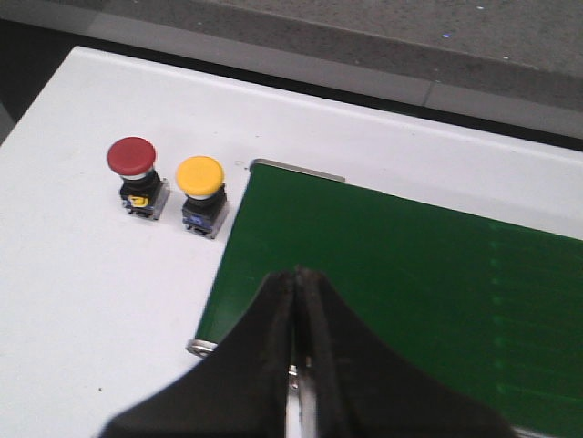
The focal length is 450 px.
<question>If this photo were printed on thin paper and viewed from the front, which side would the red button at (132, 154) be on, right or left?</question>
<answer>left</answer>
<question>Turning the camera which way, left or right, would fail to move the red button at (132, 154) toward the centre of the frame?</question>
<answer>right</answer>
